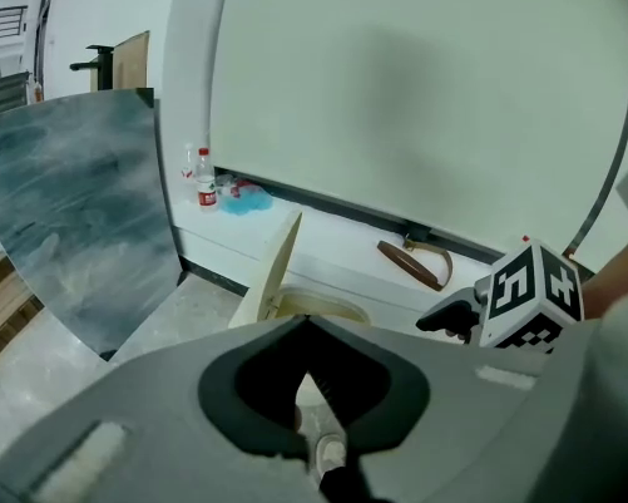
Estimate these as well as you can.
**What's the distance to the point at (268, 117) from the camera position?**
52.3 centimetres.

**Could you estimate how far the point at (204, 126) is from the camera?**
55.2 centimetres.

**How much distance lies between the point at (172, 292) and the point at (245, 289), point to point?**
34.4 centimetres.

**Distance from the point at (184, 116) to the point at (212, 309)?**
75.4 centimetres.

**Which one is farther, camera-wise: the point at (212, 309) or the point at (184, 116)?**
The point at (212, 309).

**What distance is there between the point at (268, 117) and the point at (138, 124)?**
40.8 centimetres.

